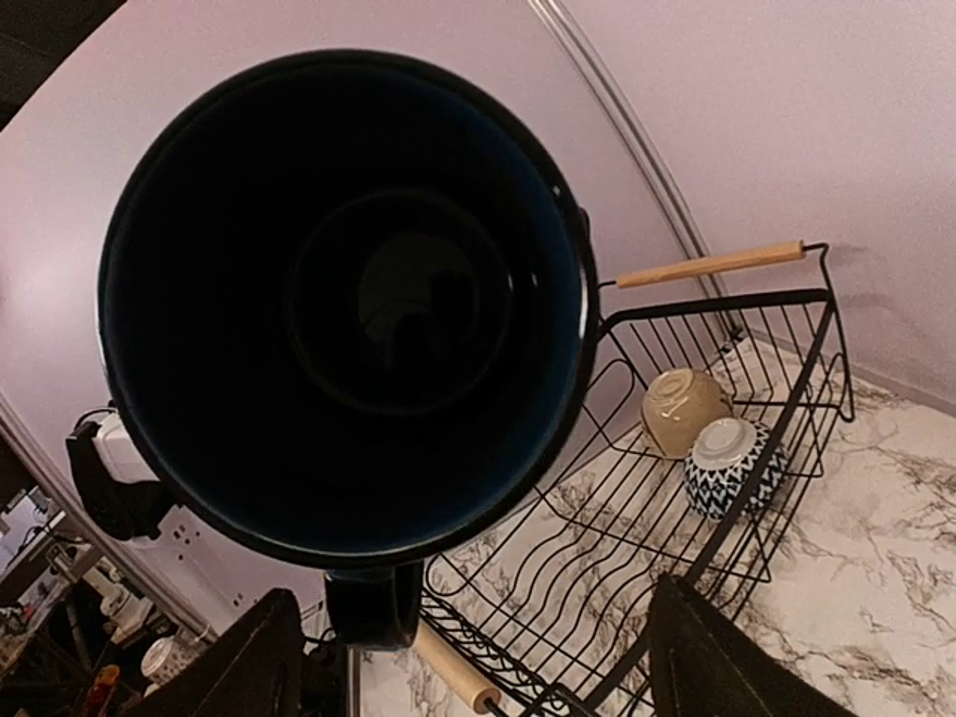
right or left: where does the patterned bowl near (728, 447) have to go to get to the dark navy mug?
left
Hey, if I nudge the gripper 50 cm forward, are the fingertips going to end up past the patterned bowl near (728, 447)? Return a boolean.
true
Does moving the patterned bowl near (728, 447) to where the dark navy mug is mean moving it farther from the camera or closer to the camera?
closer
gripper needs to back off from the dark navy mug — up or down in the frame?
down
Tell me whether the patterned bowl near (728, 447) needs to go down or up in the image to reach the dark navy mug.
up
